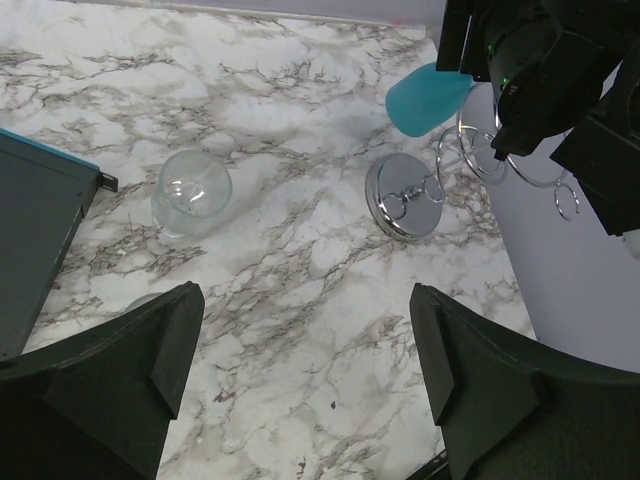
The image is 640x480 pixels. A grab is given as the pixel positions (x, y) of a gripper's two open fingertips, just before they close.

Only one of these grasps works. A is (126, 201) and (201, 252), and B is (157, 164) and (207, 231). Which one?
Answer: B

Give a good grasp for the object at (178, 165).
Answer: [[149, 170], [229, 217]]

